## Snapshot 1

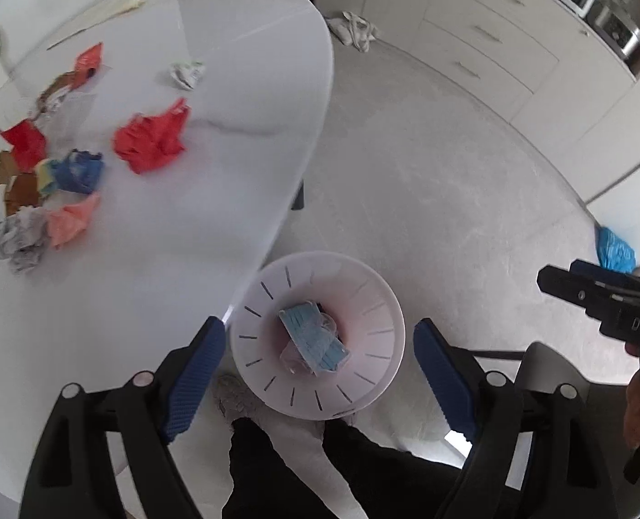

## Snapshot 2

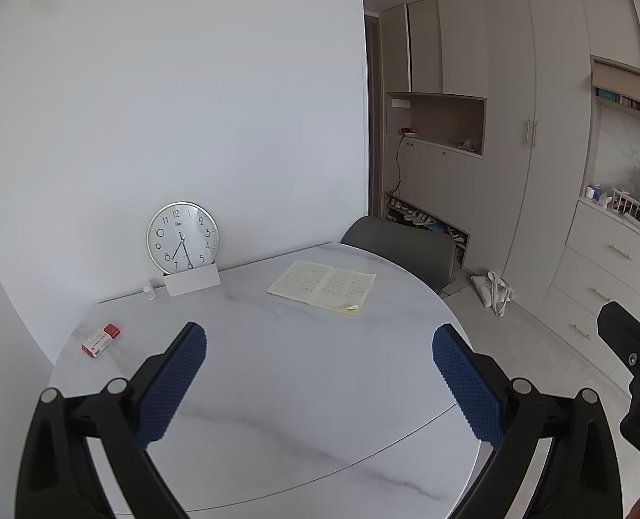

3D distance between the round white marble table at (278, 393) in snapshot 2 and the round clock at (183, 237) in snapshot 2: 0.595m
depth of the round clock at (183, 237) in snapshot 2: 0.862m
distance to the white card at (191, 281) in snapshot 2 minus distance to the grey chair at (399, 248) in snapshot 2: -0.164m
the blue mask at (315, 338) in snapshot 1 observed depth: 0.572m
